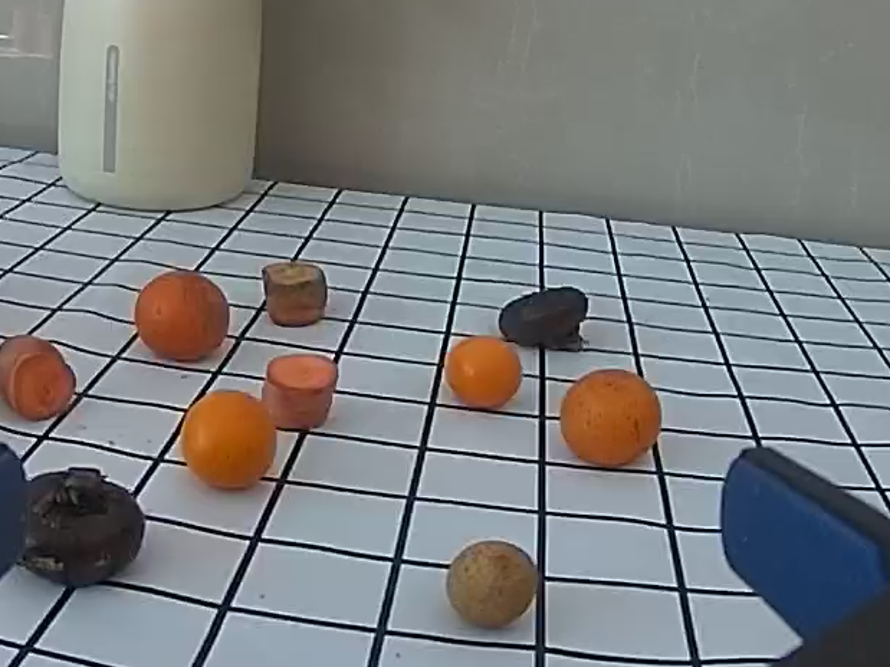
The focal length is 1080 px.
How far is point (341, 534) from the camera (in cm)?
34.6
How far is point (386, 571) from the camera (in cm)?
32.7
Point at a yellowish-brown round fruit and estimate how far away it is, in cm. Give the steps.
Pixel: (491, 581)
Endpoints: (445, 585), (537, 585)
Size in pixels = 537 − 445 = 92 px
Real size ≈ 2.6 cm
Distance from the camera = focal length × real size / size in pixels = 1080 × 2.6 / 92 = 30.5 cm
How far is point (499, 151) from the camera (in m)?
0.77
